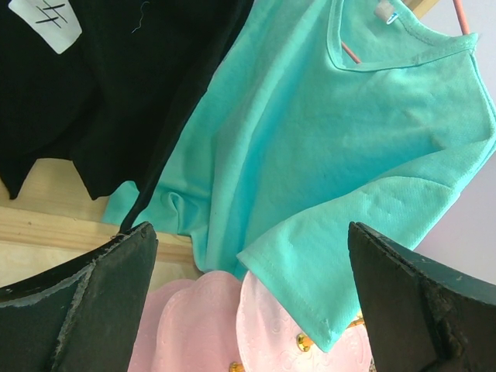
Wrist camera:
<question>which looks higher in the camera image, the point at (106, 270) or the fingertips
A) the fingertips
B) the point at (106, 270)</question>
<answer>A</answer>
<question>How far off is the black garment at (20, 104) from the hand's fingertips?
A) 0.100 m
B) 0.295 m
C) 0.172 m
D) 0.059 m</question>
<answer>B</answer>
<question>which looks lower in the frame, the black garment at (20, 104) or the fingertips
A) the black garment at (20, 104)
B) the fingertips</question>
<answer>B</answer>
